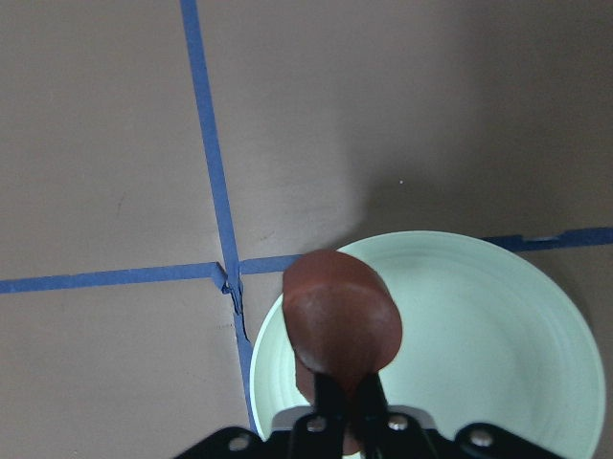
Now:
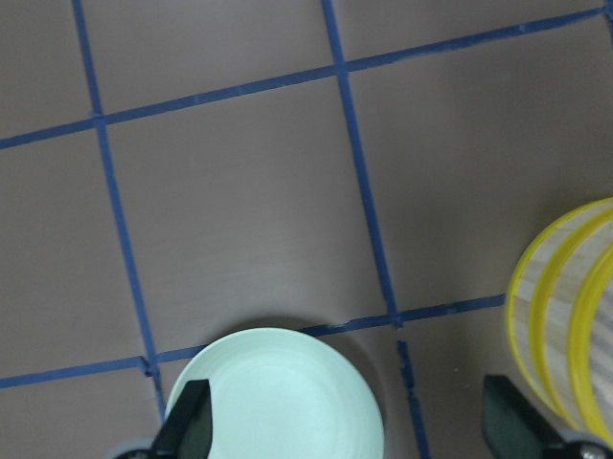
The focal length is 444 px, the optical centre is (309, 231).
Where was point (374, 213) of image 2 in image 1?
out of view
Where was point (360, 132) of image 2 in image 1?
out of view
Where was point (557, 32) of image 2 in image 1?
out of view
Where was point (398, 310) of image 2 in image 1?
out of view
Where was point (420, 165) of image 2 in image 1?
out of view
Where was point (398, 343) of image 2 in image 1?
out of view
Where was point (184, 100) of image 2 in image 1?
out of view
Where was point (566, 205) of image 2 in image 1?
out of view
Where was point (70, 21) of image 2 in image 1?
out of view
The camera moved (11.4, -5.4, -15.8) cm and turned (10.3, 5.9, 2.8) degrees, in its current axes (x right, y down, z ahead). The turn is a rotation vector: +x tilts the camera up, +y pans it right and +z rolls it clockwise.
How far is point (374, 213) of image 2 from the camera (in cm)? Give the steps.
Match in image 1: out of view, so can't triangulate
Estimated depth ≈ 41.5 cm
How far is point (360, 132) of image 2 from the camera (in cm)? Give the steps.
Match in image 1: out of view, so can't triangulate
Estimated depth ≈ 41.6 cm
